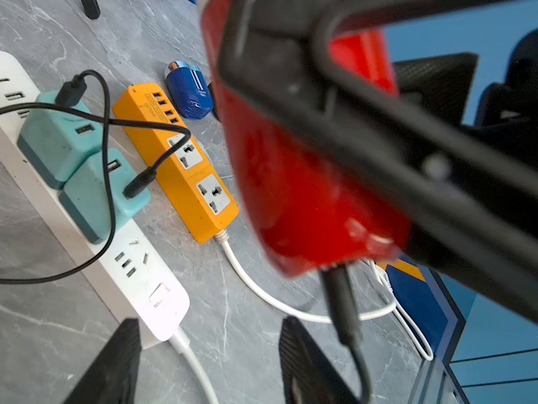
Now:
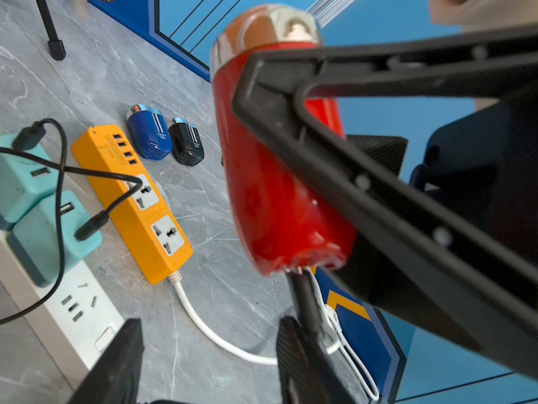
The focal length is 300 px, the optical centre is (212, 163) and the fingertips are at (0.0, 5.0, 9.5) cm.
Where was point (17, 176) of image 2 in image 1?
[63, 133]
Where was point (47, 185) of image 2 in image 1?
[93, 142]
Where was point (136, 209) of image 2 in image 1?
[180, 168]
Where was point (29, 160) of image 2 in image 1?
[73, 115]
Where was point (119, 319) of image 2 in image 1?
[170, 276]
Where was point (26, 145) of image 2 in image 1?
[68, 101]
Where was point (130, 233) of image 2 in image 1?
[176, 192]
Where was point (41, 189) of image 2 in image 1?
[87, 147]
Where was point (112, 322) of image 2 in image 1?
[164, 278]
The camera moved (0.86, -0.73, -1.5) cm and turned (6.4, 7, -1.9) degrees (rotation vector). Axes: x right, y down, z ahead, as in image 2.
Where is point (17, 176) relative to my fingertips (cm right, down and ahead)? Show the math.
Match in image 1: (63, 133)
Lens distortion: small, but non-square pixels can throw off triangulation
Depth by eye ~ 17.2 cm
Right of the camera = (x - centre x) * depth / focal length = (17 - 212) * 17.2 / 300 = -11.2 cm
Down from the camera = (y - centre y) * depth / focal length = (176 - 163) * 17.2 / 300 = 0.7 cm
Offset = (right, down, depth) - fingertips = (-11.2, 0.7, 17.2) - (0.0, 5.0, 9.5) = (-11.2, -4.3, 7.7) cm
Between the fingers? no
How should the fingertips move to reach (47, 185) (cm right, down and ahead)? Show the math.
Match in image 1: (93, 142)
Lens distortion: small, but non-square pixels can throw off triangulation
Depth by eye ~ 18.3 cm
Right of the camera ~ -10.0 cm
Down from the camera ~ 1.2 cm
Offset = (right, down, depth) - fingertips = (-10.0, 1.2, 18.3) - (0.0, 5.0, 9.5) = (-10.0, -3.8, 8.8) cm
Between the fingers? no
